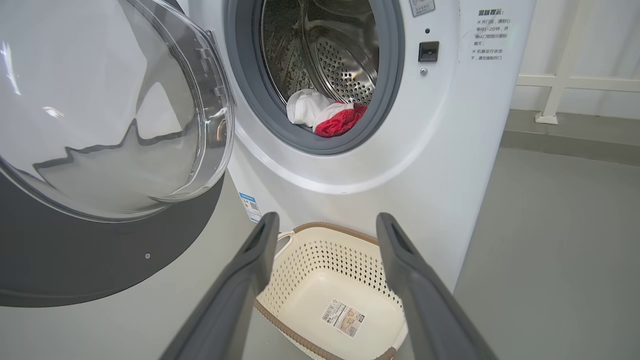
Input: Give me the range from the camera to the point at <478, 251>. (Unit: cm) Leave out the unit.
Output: 61
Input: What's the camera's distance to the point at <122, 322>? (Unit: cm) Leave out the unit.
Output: 59
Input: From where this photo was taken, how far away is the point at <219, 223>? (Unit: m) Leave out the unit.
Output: 0.87
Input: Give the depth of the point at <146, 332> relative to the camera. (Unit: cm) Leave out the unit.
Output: 57
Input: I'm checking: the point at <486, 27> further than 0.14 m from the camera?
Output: Yep.
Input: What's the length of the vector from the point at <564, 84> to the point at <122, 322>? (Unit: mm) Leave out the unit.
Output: 1618
